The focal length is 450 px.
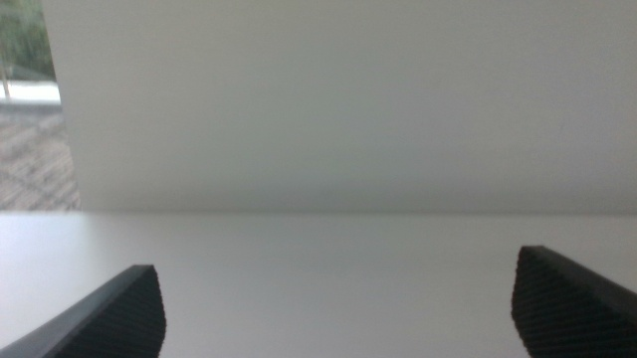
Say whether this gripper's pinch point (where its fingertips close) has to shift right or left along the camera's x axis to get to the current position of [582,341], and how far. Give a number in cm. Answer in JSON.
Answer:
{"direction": "right", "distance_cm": 3.8}

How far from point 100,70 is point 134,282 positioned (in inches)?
21.67

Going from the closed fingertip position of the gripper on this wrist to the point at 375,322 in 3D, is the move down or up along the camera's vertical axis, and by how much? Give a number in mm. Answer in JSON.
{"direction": "down", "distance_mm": 99}

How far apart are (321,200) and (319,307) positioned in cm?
24.2

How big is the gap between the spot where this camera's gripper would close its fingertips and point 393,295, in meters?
0.34

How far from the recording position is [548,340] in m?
0.09

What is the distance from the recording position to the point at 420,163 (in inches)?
24.72

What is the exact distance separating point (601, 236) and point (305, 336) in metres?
0.41

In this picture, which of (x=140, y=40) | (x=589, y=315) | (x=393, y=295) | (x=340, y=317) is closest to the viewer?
(x=589, y=315)

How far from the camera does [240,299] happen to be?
433 mm

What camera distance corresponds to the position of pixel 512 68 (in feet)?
1.89

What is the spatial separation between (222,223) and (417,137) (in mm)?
283

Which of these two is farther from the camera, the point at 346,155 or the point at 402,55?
the point at 346,155

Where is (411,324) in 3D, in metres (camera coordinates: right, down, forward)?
(0.079, 0.129, 0.406)

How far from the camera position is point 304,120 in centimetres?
60.2

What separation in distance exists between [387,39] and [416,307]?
326 mm

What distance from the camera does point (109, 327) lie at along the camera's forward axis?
0.09 m

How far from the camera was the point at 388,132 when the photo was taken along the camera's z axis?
2.002ft

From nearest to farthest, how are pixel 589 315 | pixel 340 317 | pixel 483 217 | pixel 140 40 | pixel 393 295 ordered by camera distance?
1. pixel 589 315
2. pixel 340 317
3. pixel 393 295
4. pixel 140 40
5. pixel 483 217

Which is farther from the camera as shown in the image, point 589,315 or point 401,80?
point 401,80

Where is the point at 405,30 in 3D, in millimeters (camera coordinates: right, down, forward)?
(102, -187, 559)

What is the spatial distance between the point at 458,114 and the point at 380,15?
0.17m

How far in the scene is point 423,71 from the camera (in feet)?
1.90

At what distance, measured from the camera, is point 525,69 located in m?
0.58

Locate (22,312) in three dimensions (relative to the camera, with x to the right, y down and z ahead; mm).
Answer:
(-273, 119, 409)

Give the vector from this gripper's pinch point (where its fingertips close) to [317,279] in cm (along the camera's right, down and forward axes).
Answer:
(-1.0, 7.4, 34.8)
